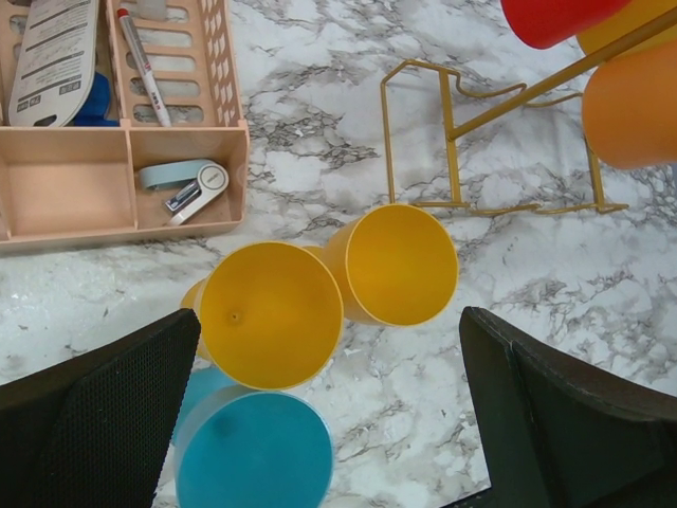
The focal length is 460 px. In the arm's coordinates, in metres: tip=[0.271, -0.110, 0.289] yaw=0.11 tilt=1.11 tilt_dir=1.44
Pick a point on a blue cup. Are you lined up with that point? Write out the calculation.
Blue cup: pixel (254, 445)
Where the gripper would land if it went straight down: (198, 334)
Offset right in the picture ≈ 0.008 m
Offset up in the picture ≈ -0.061 m
Picture right, in the arm's axes = (cos(yaw), sin(yaw)) = (cos(0.11), sin(0.11)) = (0.994, 0.110)
Picture up, in the arm's axes = (-sin(yaw), cos(yaw)) = (-0.110, 0.994)
Move = offset right × picture right + offset up × picture up = 0.008 × (0.994, 0.110) + (-0.061) × (-0.110, 0.994) = (0.015, -0.060) m
New position = tip + move = (0.271, -0.110) + (0.015, -0.060) = (0.286, -0.170) m
Length of the move = √(0.015² + (-0.060)²) = 0.062 m
Lined up (within 0.02 m)? 0.062 ≥ 0.02, so no
